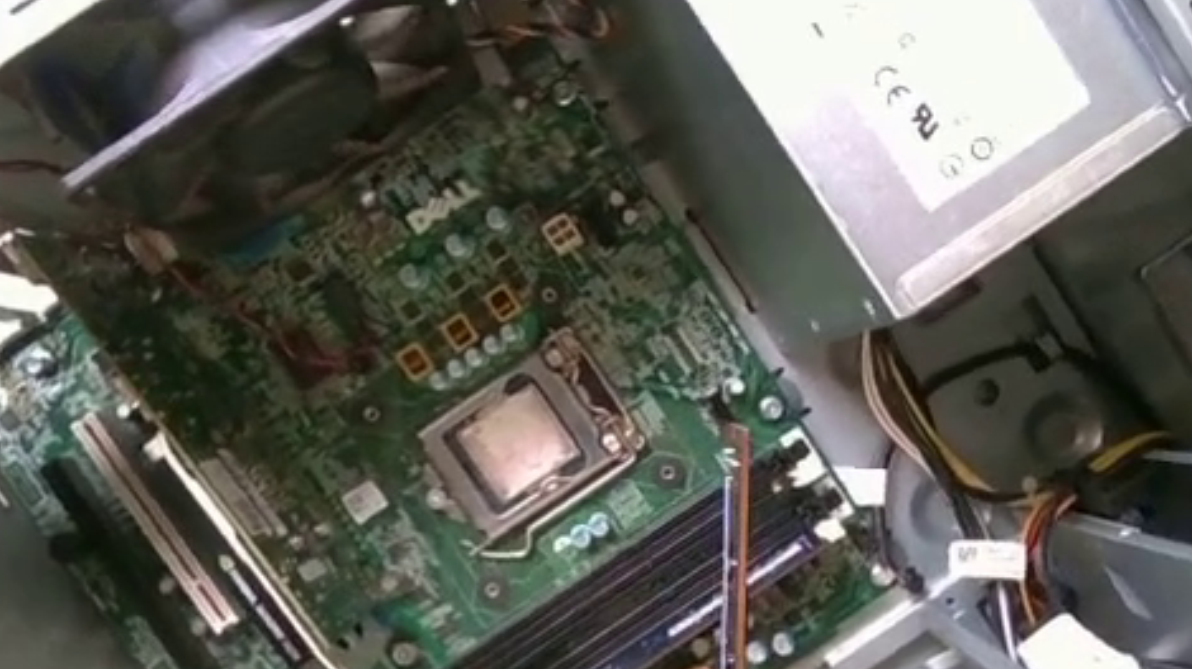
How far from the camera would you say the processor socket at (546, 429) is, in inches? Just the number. 13.8
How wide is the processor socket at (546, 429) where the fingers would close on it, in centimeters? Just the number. 6.7
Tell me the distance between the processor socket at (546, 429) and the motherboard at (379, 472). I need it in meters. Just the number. 0.062
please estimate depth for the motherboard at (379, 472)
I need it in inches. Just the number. 14.0
